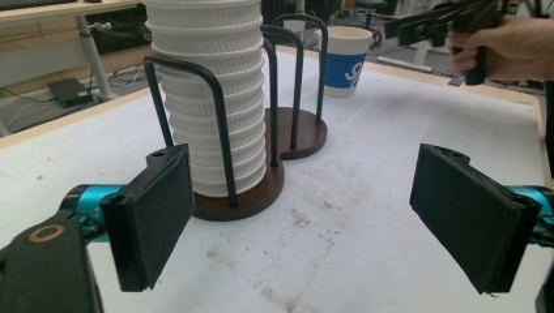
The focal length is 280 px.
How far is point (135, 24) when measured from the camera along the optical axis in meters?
2.353

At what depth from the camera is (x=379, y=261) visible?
0.683 ft

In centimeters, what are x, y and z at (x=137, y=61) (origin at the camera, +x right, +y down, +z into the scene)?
(-123.0, -83.7, 248.9)

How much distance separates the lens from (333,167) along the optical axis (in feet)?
0.984

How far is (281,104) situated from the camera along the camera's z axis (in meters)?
0.423

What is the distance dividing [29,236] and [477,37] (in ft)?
1.421

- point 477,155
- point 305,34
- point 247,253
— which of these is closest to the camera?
point 247,253

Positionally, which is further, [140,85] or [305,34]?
[305,34]

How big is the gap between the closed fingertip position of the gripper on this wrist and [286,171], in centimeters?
18.0

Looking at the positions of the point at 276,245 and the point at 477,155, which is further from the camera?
the point at 477,155

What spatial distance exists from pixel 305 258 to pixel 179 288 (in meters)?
0.089

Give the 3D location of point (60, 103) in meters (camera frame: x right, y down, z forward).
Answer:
(-1.387, -0.340, 1.802)

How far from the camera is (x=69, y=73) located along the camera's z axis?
2.079 meters

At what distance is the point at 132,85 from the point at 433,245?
231.6 cm

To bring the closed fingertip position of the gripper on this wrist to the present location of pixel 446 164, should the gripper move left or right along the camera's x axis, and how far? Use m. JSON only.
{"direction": "right", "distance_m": 0.041}

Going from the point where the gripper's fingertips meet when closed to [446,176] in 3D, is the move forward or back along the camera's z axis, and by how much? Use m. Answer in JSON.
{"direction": "back", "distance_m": 0.029}

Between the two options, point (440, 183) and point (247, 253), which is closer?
point (440, 183)

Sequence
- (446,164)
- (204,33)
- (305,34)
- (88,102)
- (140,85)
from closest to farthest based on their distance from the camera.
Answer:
(446,164)
(204,33)
(88,102)
(140,85)
(305,34)

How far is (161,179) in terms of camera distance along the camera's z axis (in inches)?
3.20

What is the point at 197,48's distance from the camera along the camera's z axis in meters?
0.173

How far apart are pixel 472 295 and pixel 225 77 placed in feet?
0.717

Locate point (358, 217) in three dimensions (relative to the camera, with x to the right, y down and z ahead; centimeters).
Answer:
(7.0, 5.2, 24.3)

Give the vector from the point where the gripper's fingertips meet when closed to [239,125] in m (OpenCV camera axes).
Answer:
(-0.037, -0.030, 0.098)

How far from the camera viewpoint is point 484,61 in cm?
36.6

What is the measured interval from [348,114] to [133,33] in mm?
2554

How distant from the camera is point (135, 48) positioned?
2.431 metres

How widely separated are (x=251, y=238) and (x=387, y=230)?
111 mm
